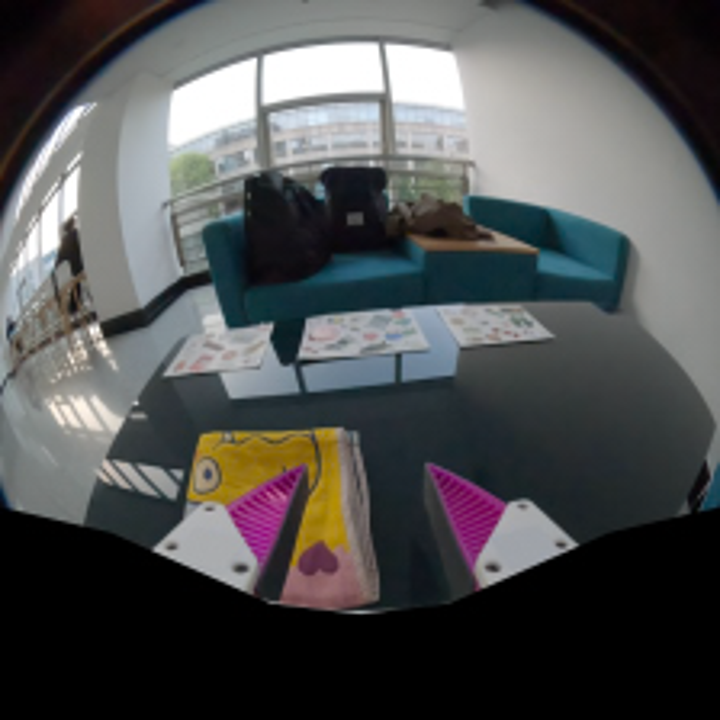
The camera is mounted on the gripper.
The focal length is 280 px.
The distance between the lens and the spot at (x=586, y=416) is 28.0 centimeters.
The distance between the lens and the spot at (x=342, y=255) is 109.9 centimeters.
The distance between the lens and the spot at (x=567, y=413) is 29.2 centimeters.
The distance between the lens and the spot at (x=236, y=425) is 32.4 centimeters.
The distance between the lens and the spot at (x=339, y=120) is 198.9 centimeters.
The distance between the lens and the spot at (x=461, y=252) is 79.7 centimeters.
